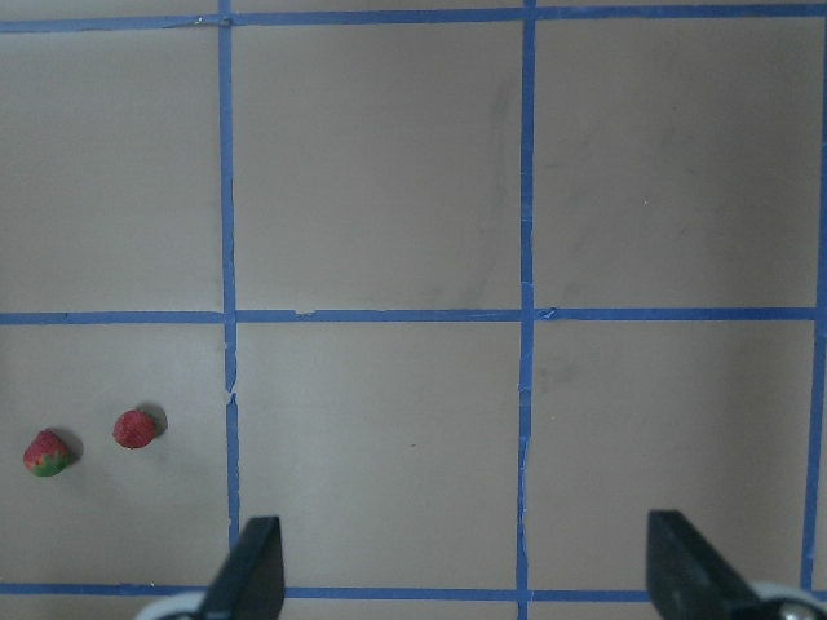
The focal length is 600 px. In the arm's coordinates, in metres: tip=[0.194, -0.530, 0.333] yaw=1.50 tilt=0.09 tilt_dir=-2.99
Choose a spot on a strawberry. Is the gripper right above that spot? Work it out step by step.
Strawberry: pixel (47, 457)
Spot straight below the gripper: (443, 376)
Error right in the picture ~ -0.320 m
Error up in the picture ~ -0.056 m
Picture right, in the arm's axes = (cos(yaw), sin(yaw)) = (cos(1.50), sin(1.50)) = (0.071, 0.997)
Picture up, in the arm's axes = (-sin(yaw), cos(yaw)) = (-0.997, 0.071)
Move = error right * picture right + error up * picture up = -0.320 * (0.071, 0.997) + (-0.056) * (-0.997, 0.071) = (0.033, -0.323) m
Goal = tip + move = (0.194, -0.530) + (0.033, -0.323) = (0.227, -0.853) m
Length of the move = sqrt(0.033**2 + (-0.323)**2) = 0.325 m
Lined up (within 0.02 m)? 0.325 >= 0.02, so no
